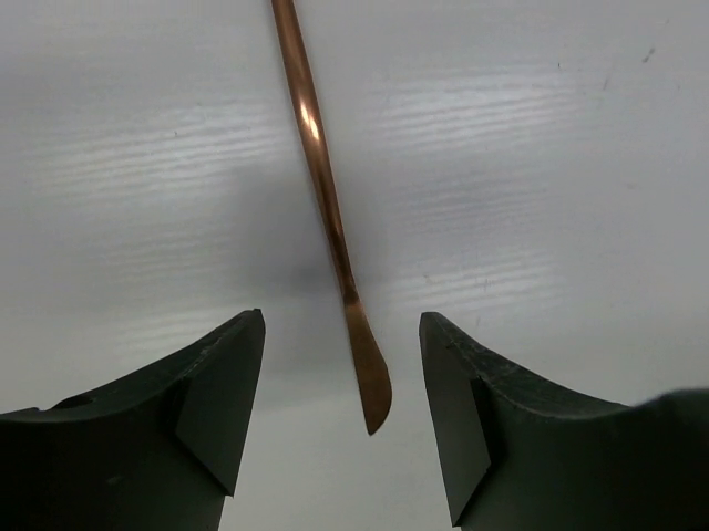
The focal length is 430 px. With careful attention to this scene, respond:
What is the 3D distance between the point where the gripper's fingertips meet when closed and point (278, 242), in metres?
0.05

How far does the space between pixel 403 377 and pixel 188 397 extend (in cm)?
13.7

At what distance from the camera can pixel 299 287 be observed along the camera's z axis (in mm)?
185

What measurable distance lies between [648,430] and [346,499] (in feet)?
0.72

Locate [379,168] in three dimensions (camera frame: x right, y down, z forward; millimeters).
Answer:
(9, -41, 172)

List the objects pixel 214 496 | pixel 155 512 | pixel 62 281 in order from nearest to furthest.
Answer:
pixel 155 512, pixel 214 496, pixel 62 281

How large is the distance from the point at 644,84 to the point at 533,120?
4.6cm

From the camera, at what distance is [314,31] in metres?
0.15

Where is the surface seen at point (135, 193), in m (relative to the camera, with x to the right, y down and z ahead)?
(-0.085, -0.030, 0.165)

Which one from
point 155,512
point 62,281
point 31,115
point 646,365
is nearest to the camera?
point 155,512

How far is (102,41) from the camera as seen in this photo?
146mm

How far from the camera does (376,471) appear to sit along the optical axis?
0.735 feet

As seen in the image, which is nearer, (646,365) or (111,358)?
(111,358)

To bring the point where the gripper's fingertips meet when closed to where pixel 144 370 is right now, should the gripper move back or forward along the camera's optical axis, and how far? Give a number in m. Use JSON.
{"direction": "back", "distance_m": 0.056}

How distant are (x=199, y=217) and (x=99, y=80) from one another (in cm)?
5.7

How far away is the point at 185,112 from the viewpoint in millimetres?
157

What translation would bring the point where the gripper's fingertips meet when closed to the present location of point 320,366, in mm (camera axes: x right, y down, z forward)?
(-11, 28, 50)

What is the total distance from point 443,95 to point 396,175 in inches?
1.37

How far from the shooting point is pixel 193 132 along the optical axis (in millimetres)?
159

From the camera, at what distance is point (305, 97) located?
0.16 m

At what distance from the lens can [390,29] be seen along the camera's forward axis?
6.09 inches

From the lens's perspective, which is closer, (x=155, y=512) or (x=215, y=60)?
(x=155, y=512)

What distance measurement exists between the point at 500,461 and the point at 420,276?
126 mm

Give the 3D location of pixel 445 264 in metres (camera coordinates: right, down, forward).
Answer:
(0.038, -0.003, 0.189)

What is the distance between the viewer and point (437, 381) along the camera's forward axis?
0.12m

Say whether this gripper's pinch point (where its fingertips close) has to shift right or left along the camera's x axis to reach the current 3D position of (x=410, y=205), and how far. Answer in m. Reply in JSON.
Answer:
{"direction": "right", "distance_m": 0.027}

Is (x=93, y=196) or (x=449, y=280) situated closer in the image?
(x=93, y=196)
